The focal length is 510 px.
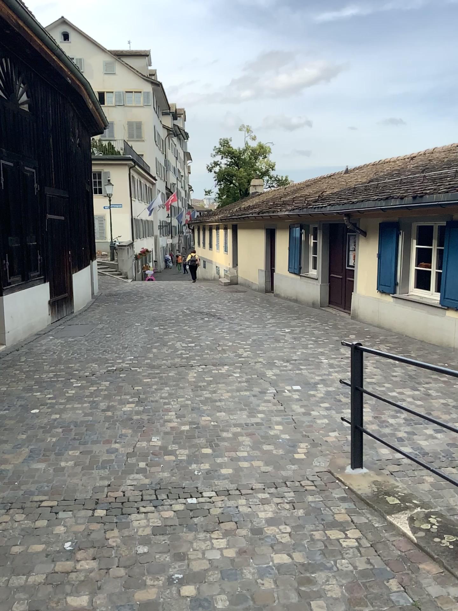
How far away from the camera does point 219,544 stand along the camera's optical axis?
9.39ft

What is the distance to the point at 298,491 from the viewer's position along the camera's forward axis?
3551 mm

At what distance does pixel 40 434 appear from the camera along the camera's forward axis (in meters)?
4.51

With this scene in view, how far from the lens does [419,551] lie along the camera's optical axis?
2.79 m

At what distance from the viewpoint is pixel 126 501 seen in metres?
3.38

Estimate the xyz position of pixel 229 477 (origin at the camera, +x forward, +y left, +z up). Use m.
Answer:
(3.77, -0.01, -1.33)

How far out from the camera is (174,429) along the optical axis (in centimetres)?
466

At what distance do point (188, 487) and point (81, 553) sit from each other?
99cm

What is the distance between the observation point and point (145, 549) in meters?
2.82

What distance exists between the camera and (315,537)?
2938 mm

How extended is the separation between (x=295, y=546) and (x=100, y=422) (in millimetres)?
2523

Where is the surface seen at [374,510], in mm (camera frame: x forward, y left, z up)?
(3250, -938, -1357)

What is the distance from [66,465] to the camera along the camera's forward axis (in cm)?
391

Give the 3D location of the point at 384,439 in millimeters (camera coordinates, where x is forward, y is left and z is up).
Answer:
(4559, -1402, -1260)
